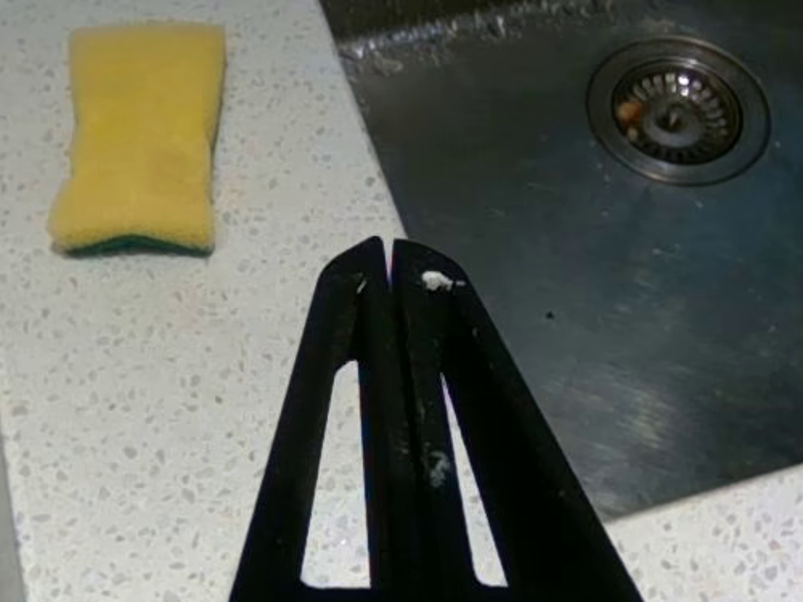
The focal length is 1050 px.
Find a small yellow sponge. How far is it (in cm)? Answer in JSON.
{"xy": [145, 68], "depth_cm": 38.9}
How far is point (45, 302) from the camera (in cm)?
37.2
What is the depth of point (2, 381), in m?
0.358
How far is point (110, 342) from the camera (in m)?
0.364
